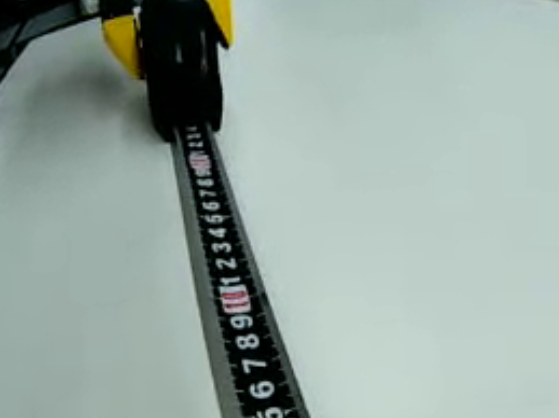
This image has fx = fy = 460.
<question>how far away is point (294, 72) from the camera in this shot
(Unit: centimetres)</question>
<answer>Roughly 36.3 cm.</answer>
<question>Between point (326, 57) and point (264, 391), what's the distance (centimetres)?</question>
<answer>It comes to 31.3 cm.</answer>
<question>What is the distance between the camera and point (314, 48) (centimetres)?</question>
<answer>I'd estimate 40.4 cm.</answer>
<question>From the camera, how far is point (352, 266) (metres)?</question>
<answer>It's 0.189 m away.</answer>
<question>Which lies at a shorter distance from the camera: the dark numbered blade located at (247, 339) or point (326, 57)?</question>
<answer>That's the dark numbered blade located at (247, 339).</answer>
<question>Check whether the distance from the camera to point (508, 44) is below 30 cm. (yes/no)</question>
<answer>no</answer>
